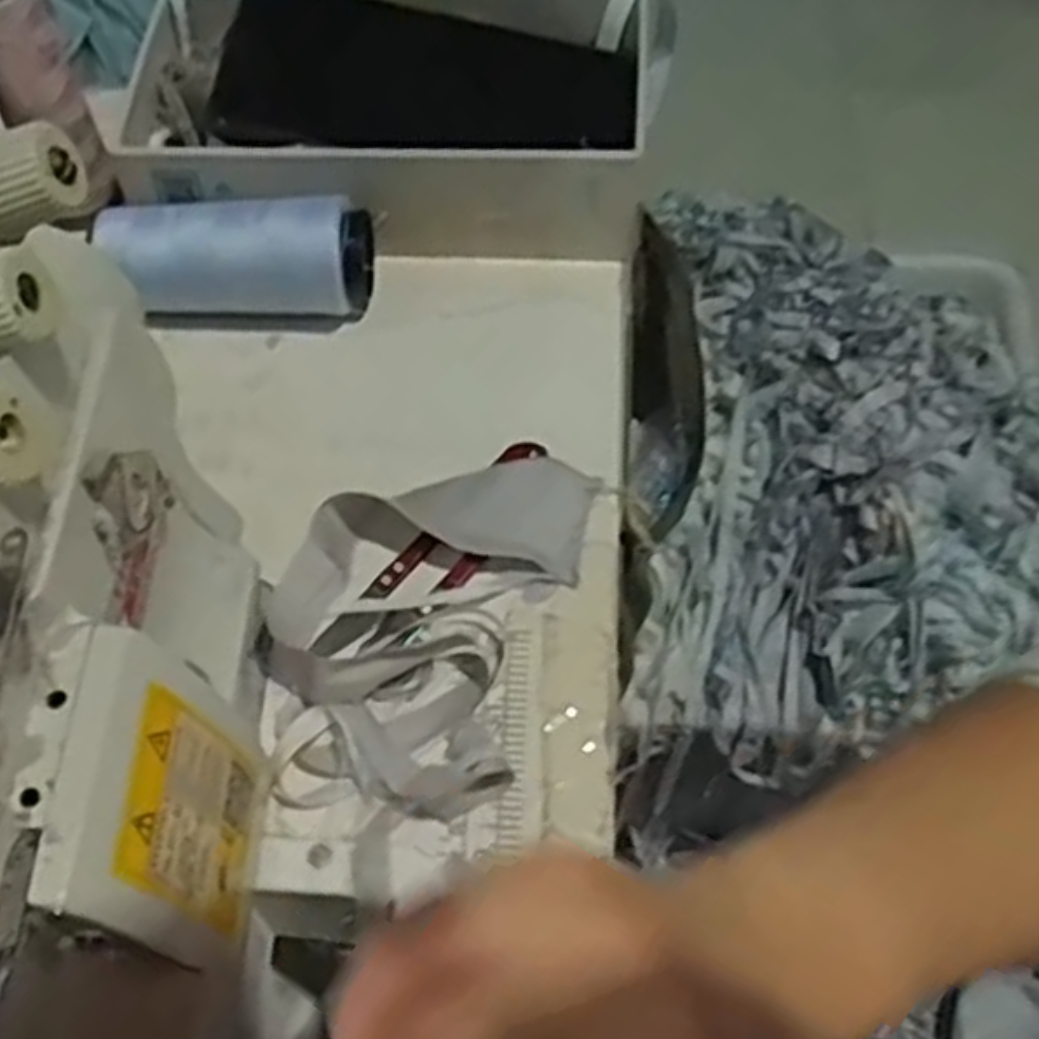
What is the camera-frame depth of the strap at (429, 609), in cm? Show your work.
Opposite edges: (432, 483), (432, 818)
True span across the line of sight ≈ 11.3 cm
Span in pixels = 818 - 483 = 335 px
Focal length ≈ 1160 px
Depth = focal length × true span / span in pixels = 1160 × 11.3 / 335 = 39.1 cm
